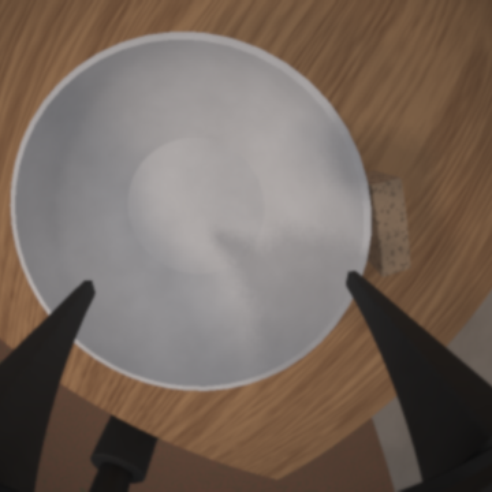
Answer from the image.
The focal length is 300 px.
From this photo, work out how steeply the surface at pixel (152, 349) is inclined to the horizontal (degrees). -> 74 deg.
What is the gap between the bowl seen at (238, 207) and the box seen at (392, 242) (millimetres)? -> 18 millimetres.
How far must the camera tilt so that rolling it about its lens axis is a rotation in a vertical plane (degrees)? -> 71 deg.
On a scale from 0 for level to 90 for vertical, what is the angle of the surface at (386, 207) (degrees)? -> 0 deg.
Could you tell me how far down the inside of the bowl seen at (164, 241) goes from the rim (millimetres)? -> 75 millimetres.
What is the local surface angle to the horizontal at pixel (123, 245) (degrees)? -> 35 deg.
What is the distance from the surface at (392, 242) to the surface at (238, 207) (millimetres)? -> 109 millimetres.
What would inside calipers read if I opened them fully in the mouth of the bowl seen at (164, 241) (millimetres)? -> 194 millimetres.
